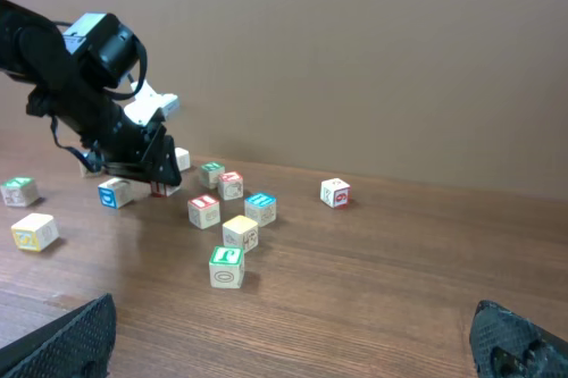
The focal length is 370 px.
If the photo were rotated 180 degrees, which side of the red-faced cube at pixel x=334, y=187 would the yellow-faced cube at pixel x=241, y=227 be on, right or left?
right

Would a hand coming straight in from the left edge of the frame pass the small wooden cube at pixel x=33, y=229's horizontal position before reaching the yellow-faced cube at pixel x=241, y=227's?
yes

If only the right half of the picture were kept, would the small wooden cube at pixel x=33, y=229 be cropped out?
yes

